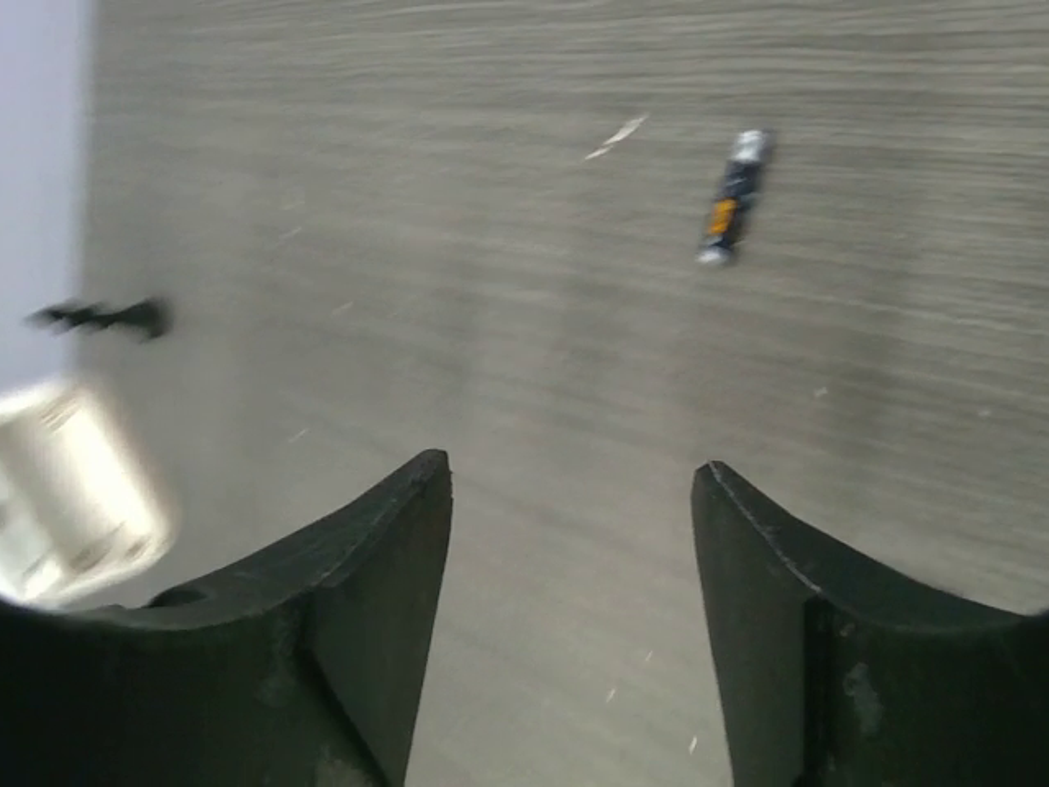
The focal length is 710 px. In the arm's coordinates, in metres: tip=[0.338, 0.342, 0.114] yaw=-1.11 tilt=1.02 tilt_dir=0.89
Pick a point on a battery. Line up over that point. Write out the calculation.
Battery: at (736, 195)
Where the gripper would land: (745, 448)
Gap right in the picture ≈ 0.002 m
Gap up in the picture ≈ 0.080 m
Picture right, in the arm's axes = (cos(yaw), sin(yaw)) = (cos(-1.11), sin(-1.11)) = (0.445, -0.896)
Picture up, in the arm's axes = (-sin(yaw), cos(yaw)) = (0.896, 0.445)
Move = gap right × picture right + gap up × picture up = 0.002 × (0.445, -0.896) + 0.080 × (0.896, 0.445) = (0.073, 0.034) m
Goal = tip + move = (0.338, 0.342) + (0.073, 0.034) = (0.411, 0.376) m
Distance to move = √(0.073² + 0.034²) = 0.081 m
Lined up before moving (within 0.02 m)? 0.081 ≥ 0.02, so no
